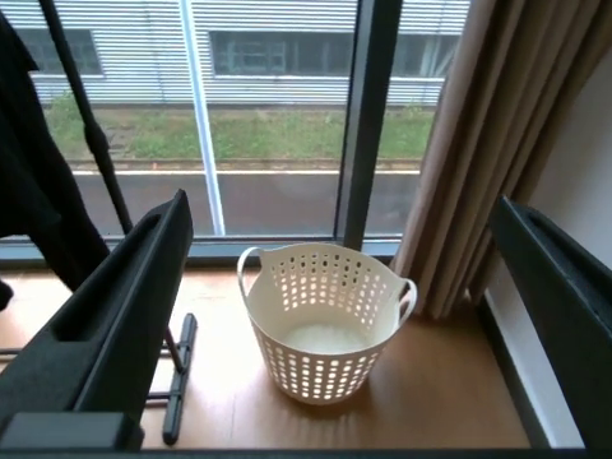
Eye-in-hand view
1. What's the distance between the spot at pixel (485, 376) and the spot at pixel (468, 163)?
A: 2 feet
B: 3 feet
B: 3 feet
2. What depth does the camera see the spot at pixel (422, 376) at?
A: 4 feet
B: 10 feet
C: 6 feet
A: 4 feet
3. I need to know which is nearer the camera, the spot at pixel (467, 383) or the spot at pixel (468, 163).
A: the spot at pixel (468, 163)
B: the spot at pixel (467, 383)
A: the spot at pixel (468, 163)
